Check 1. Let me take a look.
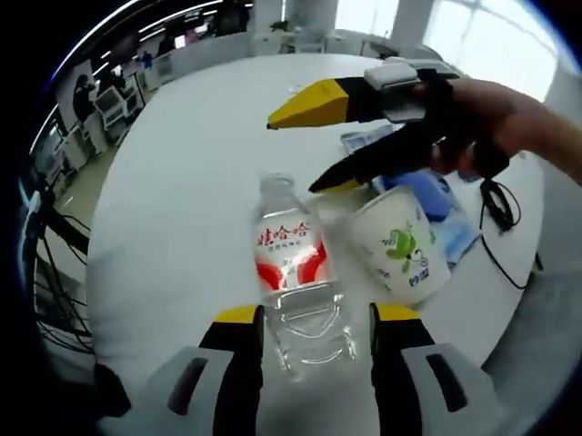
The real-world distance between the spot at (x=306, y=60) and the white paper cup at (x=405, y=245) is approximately 0.813 meters.
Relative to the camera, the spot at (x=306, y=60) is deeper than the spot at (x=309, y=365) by 0.446 meters.
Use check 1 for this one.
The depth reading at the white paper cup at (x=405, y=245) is 0.119 meters.
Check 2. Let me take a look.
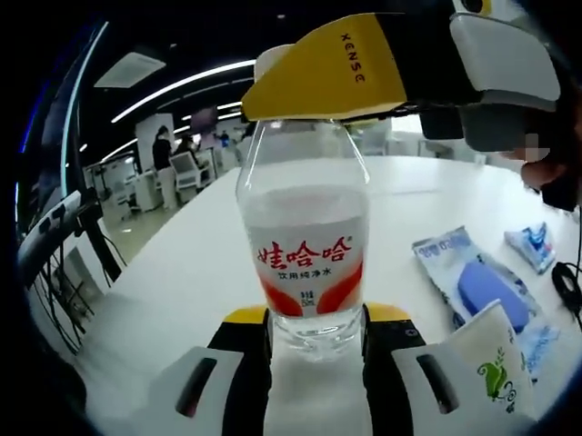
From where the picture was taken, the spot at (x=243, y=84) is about 3.432 meters away.
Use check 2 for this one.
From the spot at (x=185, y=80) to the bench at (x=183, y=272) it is 4.574 meters.
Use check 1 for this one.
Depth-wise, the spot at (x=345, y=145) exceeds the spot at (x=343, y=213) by 0.043 meters.
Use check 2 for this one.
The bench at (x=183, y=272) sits 0.207 meters from the camera.
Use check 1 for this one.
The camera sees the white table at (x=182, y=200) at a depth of 0.194 meters.
